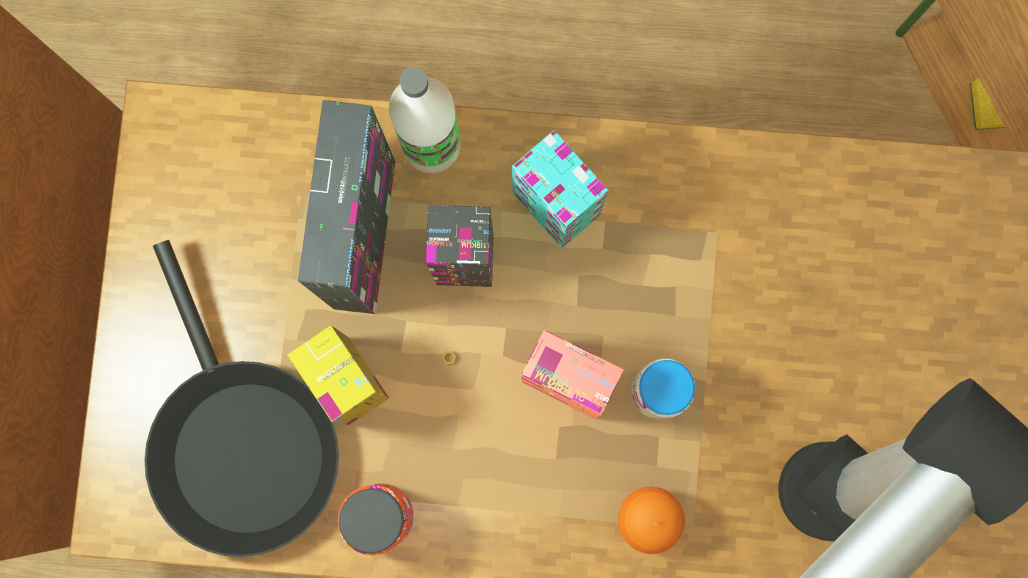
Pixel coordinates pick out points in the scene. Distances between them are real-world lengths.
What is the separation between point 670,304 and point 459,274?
0.289 metres

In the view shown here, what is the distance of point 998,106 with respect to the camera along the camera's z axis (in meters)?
2.286

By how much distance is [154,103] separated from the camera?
5.788ft

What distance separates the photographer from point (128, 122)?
1.761m

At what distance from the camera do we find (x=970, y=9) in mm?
2308

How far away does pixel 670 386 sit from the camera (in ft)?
5.292

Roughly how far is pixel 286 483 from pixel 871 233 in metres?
0.813

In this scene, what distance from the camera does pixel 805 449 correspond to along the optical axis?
1674 mm

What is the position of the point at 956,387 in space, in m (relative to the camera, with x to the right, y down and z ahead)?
(0.423, 0.094, 1.288)

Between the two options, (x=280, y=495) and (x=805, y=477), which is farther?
(x=280, y=495)

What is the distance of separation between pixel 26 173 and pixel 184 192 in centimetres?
19.9

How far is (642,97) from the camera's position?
8.264 feet

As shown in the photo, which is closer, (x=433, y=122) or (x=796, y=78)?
(x=433, y=122)

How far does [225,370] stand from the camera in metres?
1.683

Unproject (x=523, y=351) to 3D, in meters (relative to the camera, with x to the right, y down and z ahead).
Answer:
(0.013, 0.080, 1.721)

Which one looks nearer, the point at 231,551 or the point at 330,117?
the point at 330,117

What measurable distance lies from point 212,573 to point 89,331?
0.666 meters
